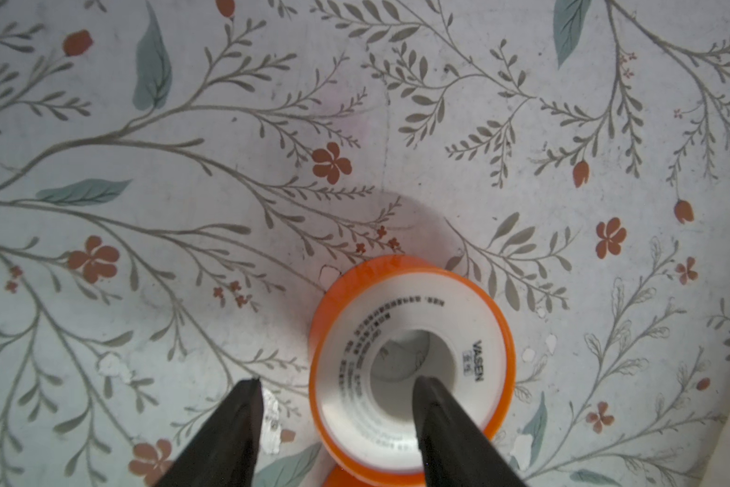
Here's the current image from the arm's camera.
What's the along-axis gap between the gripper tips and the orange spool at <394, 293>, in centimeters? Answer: 1.8cm
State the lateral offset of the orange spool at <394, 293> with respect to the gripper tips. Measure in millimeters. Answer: right by 15mm
